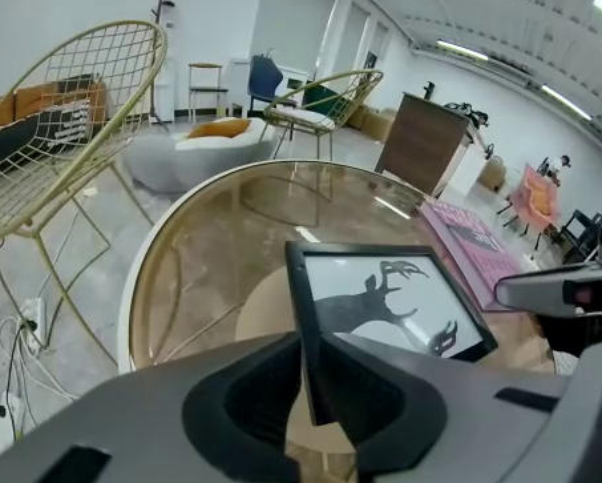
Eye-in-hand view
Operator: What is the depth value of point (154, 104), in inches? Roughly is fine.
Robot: Roughly 68 inches.
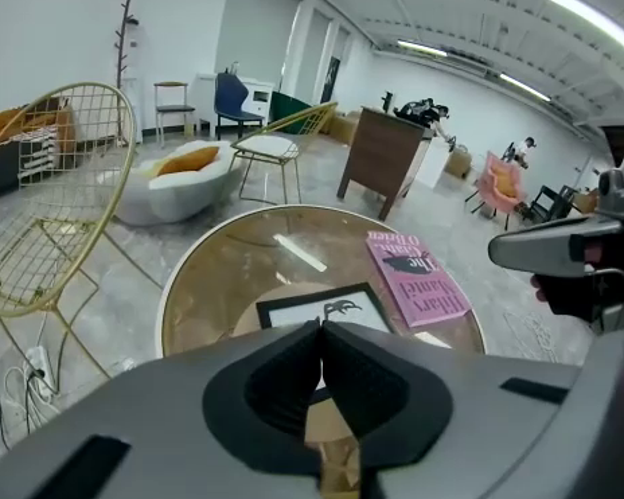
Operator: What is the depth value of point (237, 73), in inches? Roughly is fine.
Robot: Roughly 93 inches.
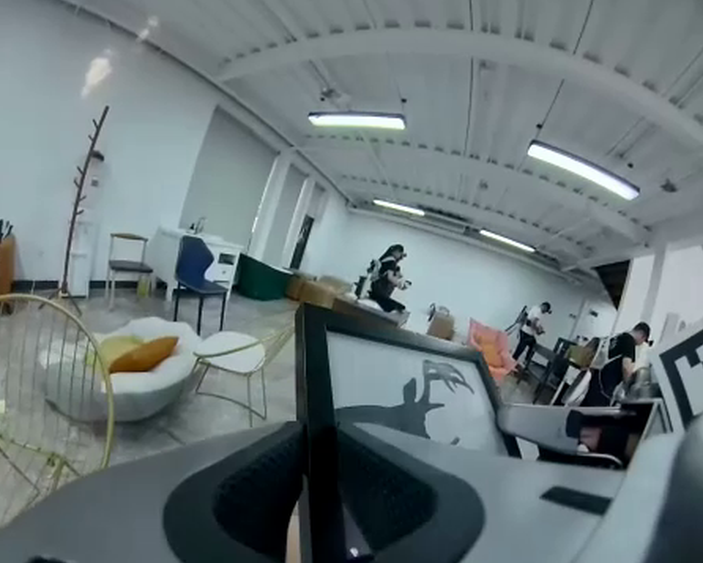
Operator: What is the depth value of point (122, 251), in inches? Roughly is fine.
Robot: Roughly 73 inches.
